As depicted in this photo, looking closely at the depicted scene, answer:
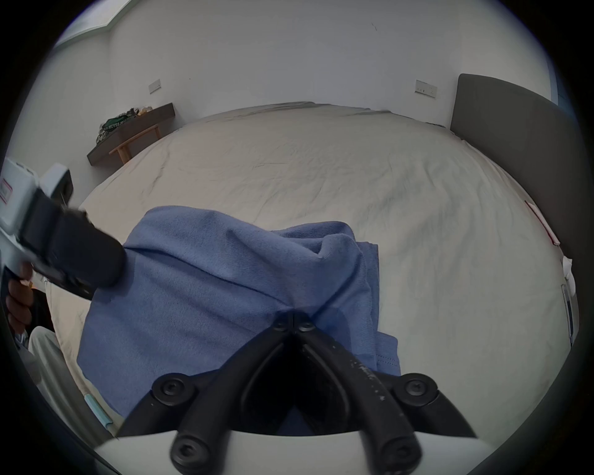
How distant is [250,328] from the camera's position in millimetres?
110

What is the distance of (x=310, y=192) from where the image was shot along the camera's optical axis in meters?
0.223

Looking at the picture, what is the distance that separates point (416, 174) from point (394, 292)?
252 millimetres

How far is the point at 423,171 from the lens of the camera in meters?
0.271

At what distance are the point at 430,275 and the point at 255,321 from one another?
0.161 m

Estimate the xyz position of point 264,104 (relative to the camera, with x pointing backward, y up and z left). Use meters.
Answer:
(-1.014, 0.961, 0.238)

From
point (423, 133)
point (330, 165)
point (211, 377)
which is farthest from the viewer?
point (423, 133)

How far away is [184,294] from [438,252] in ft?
0.815

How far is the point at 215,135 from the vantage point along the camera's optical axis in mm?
505

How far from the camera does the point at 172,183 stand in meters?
0.281

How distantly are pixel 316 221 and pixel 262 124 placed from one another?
54.6 cm

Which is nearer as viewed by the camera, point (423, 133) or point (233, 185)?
point (233, 185)

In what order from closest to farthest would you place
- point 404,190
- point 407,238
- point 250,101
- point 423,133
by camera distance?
point 407,238, point 404,190, point 423,133, point 250,101

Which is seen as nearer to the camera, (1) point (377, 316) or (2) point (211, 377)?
(2) point (211, 377)

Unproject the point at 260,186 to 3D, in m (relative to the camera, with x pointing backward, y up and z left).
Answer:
(-0.242, 0.075, 0.053)

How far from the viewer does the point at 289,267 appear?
10.4cm

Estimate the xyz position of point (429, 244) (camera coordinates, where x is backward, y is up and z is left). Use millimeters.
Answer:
(-159, -7, -146)

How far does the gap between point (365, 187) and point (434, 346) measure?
210mm

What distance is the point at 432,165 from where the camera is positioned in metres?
0.297

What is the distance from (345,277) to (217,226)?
98 millimetres

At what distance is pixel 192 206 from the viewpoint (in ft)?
0.729

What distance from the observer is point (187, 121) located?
1.117 m

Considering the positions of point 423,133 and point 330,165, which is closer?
point 330,165
